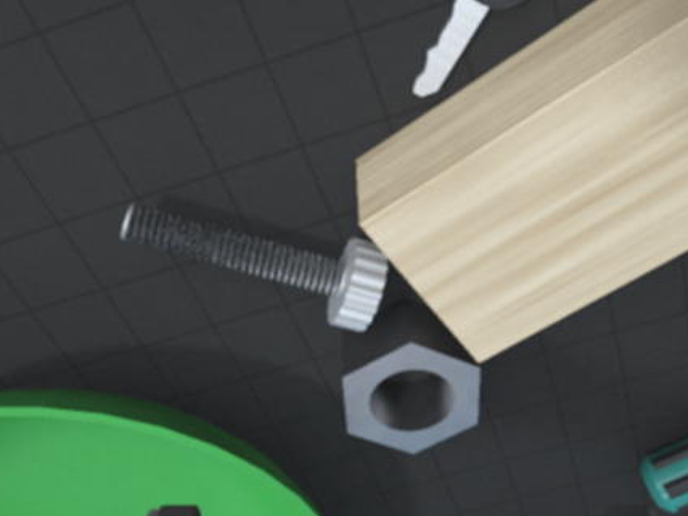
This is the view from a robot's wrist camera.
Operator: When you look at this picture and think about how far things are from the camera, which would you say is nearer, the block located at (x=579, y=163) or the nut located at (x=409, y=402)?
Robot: block
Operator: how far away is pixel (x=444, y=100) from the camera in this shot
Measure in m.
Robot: 0.167
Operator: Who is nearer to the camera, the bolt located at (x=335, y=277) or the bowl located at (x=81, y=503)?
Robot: bolt
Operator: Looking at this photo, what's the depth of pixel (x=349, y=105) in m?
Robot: 0.167
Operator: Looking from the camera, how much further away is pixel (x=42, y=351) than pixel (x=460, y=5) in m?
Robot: 0.061
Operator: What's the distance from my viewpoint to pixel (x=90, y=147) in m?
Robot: 0.174
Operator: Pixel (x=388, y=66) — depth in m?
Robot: 0.162
